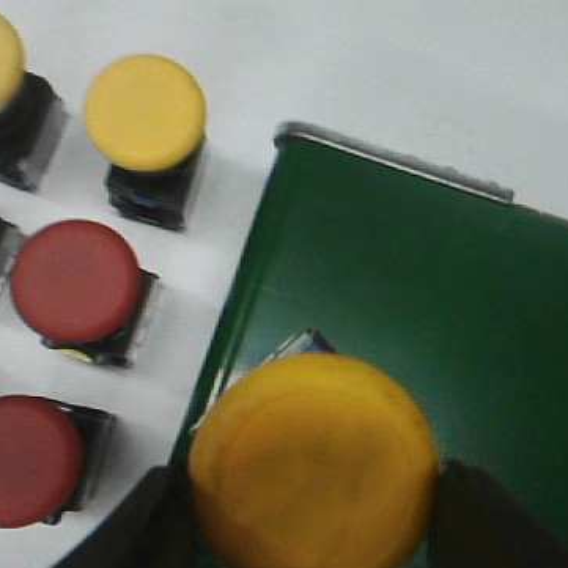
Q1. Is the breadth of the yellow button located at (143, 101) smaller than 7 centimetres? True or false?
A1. True

